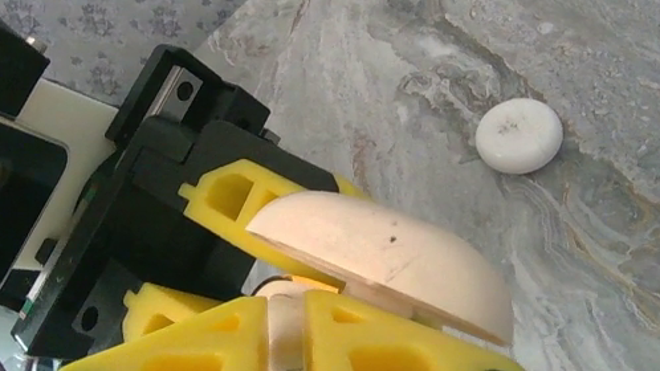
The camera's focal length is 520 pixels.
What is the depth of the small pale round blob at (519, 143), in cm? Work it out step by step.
Real size ≈ 4.8 cm
Opposite edges: (519, 98), (519, 174)
Apparent size = 174 - 98 = 76 px
Depth = focal length × real size / apparent size = 520 × 4.8 / 76 = 32.8 cm
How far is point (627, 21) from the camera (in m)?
0.327
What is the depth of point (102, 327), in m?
0.124
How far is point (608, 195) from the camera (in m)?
0.277
